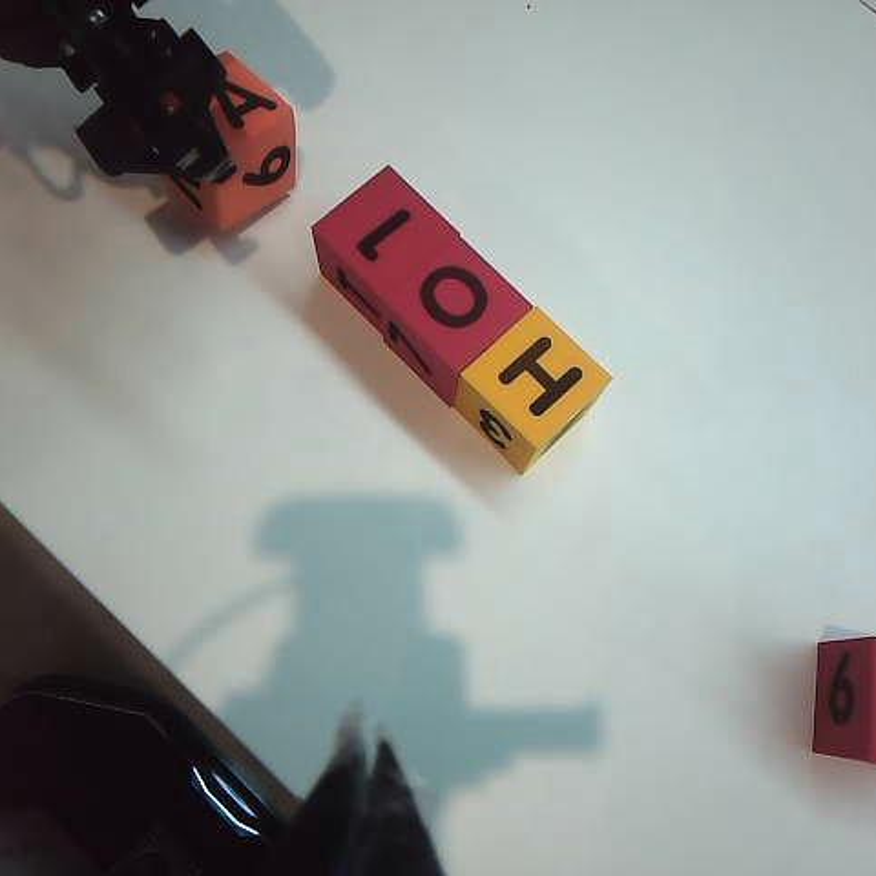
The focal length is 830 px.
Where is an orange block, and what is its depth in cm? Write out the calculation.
Pixel: (260, 146)
Endpoints: (214, 231), (270, 86)
Size in the image = √((270 - 214)² + (231 - 86)²) = 155 px
Real size ≈ 7.7 cm
Depth = focal length · real size / size in the image = 830 · 7.7 / 155 = 41.2 cm
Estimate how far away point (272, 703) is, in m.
0.38
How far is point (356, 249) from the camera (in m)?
0.37
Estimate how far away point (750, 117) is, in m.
0.48
